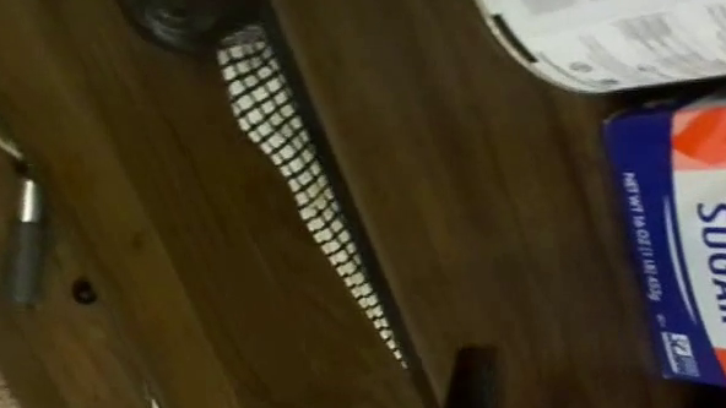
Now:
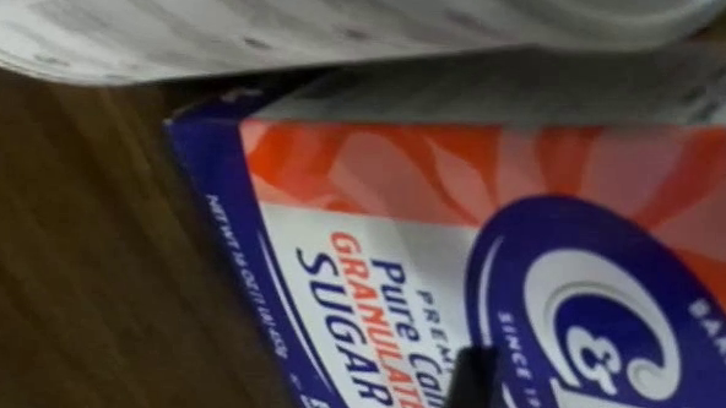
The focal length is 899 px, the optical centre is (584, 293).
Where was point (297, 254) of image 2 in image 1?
[697, 208]
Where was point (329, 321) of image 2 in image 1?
[712, 259]
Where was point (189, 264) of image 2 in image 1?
[607, 225]
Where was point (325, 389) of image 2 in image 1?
[690, 321]
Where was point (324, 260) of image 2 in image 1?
[722, 208]
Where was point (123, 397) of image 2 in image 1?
[561, 312]
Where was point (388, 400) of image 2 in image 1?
out of view
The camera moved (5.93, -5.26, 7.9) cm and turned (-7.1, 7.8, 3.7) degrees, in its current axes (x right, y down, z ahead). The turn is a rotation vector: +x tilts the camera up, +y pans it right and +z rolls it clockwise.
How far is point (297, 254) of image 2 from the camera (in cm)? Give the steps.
In image 1: (697, 208)
Lens distortion: small
With the camera's turn undone = (697, 208) rotated by (7.1, -7.8, -3.7) degrees = (566, 91)
Disparity in x = 566 - 297 = 269 px
Pixels from centre = 566 - 584 = -18 px
Depth = (focal length * move right - pixels from centre * move ahead) / disparity = (899 * 5.93 - (-18) * 7.9) / 269 = (5331.07 - (-142.2)) / 269 = 5473.27 / 269 = 20.3 cm
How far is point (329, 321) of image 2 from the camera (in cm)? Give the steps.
In image 1: (712, 259)
Lens distortion: small
With the camera's turn undone = (712, 259) rotated by (7.1, -7.8, -3.7) degrees = (583, 143)
Disparity in x = 583 - 329 = 254 px
Pixels from centre = 583 - 584 = -1 px
Depth = (focal length * move right - pixels from centre * move ahead) / disparity = (899 * 5.93 - (-1) * 7.9) / 254 = (5331.07 - (-7.9)) / 254 = 5338.97 / 254 = 21.0 cm
